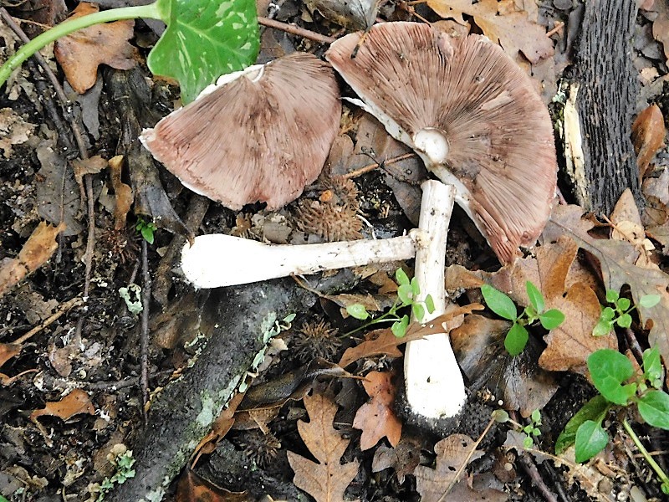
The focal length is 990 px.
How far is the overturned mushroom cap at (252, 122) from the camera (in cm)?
55.5
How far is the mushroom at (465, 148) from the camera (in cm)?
57.8
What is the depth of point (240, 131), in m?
0.54
